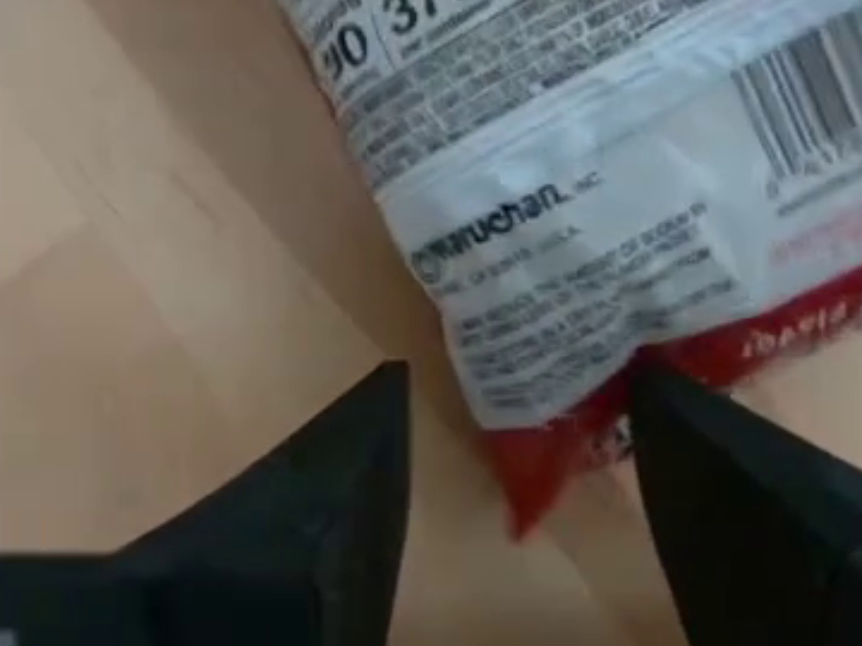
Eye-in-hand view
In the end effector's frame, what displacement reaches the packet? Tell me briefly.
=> 23 millimetres right, 45 millimetres up and 4 millimetres back, relative to the hand.
